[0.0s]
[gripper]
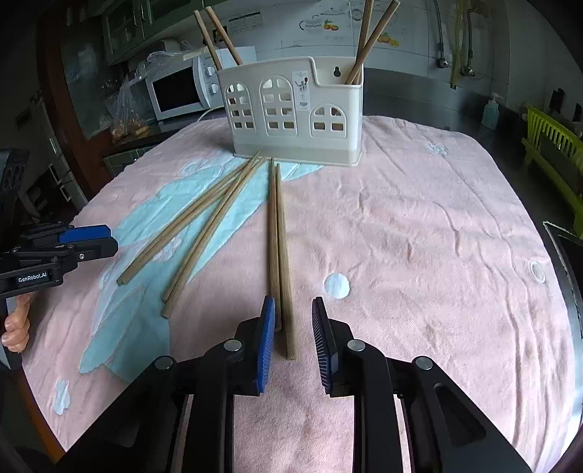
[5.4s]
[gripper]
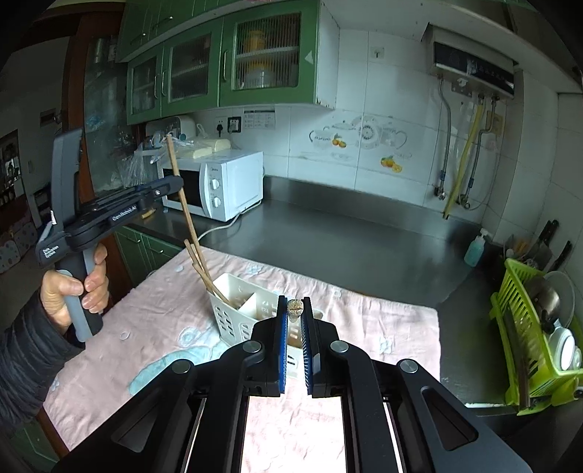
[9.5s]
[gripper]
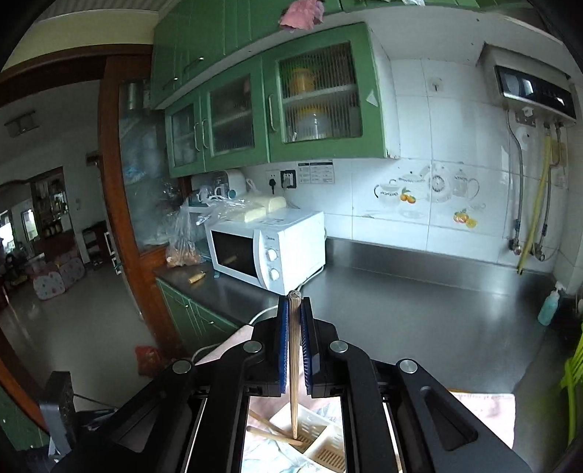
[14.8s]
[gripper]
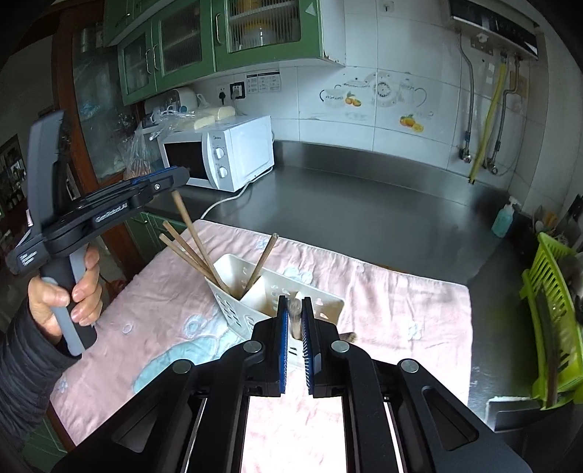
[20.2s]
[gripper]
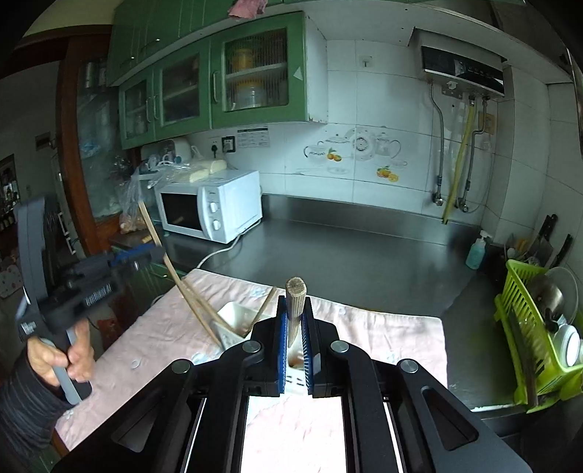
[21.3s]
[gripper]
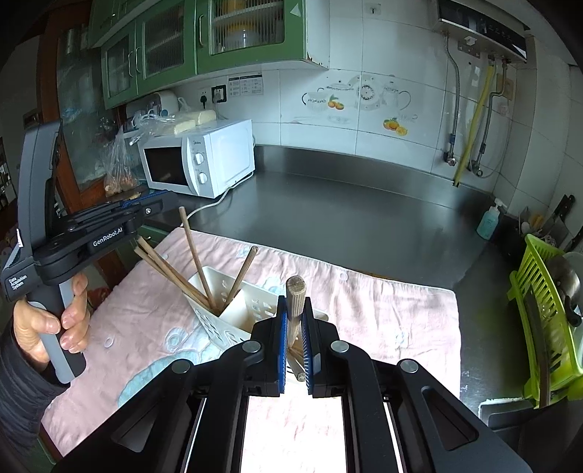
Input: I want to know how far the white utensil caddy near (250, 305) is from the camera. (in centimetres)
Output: About 31.2 cm from the camera.
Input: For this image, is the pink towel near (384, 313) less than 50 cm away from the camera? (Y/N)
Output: Y
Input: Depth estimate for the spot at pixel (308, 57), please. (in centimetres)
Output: Depth: 46.9 cm.
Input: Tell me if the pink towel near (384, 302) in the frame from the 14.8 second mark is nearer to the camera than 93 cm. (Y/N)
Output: Y
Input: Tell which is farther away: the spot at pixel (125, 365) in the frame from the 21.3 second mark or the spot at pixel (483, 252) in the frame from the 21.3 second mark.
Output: My answer is the spot at pixel (483, 252) in the frame from the 21.3 second mark.
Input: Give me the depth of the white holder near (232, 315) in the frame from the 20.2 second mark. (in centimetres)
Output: 39.7 cm.
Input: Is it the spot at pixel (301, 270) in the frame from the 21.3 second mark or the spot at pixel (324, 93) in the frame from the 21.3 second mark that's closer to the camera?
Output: The spot at pixel (301, 270) in the frame from the 21.3 second mark is the nearer one.
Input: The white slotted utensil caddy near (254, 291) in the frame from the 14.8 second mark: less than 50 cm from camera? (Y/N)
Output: Y
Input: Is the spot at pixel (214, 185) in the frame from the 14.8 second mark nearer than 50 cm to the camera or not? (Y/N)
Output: N
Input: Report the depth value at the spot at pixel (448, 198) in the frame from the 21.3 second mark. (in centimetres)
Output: That's 78.5 cm.
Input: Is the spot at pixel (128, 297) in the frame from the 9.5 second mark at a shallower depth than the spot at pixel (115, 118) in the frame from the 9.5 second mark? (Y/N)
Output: N
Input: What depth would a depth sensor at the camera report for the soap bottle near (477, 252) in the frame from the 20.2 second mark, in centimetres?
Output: About 68.7 cm.
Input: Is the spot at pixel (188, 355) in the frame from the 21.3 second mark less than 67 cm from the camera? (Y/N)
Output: Y
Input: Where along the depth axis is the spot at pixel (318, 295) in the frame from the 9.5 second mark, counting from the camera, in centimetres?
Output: 78.9 cm from the camera.
